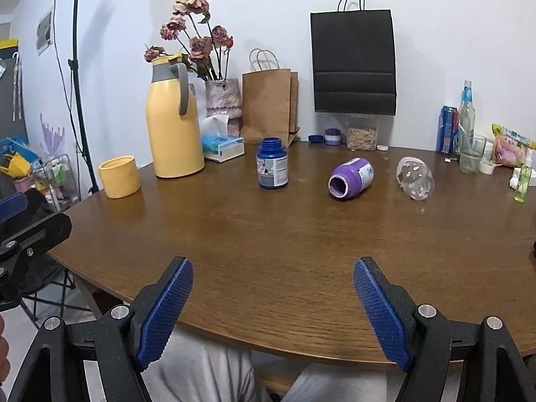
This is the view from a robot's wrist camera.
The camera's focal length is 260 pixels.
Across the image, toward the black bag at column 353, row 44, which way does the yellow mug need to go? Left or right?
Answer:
right
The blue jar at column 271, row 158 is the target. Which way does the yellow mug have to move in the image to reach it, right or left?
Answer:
right
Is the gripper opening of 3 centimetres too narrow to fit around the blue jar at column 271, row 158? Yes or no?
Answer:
yes
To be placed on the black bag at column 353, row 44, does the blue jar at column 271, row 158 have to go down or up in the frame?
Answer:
up
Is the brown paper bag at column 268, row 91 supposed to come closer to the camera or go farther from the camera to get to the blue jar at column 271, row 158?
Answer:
closer
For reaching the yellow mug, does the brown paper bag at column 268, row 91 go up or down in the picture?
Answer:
down
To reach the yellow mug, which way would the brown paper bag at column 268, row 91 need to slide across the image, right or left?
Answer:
left
